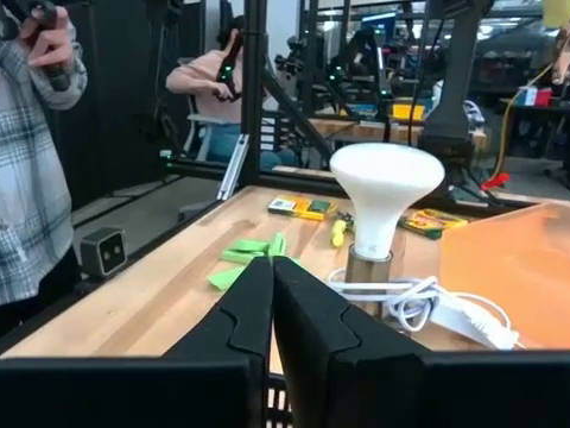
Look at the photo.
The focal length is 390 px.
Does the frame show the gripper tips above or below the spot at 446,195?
below
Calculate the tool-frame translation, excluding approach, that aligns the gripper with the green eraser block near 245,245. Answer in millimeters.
left 6 millimeters, then down 171 millimeters
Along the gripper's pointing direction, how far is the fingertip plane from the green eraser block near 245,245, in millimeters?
373 millimeters
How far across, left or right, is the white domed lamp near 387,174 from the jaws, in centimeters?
right 10.6 centimeters
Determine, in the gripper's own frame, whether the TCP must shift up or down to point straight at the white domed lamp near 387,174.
down
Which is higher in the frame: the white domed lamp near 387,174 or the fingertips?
the white domed lamp near 387,174
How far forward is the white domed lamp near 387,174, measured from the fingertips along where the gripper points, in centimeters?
20.4 centimeters
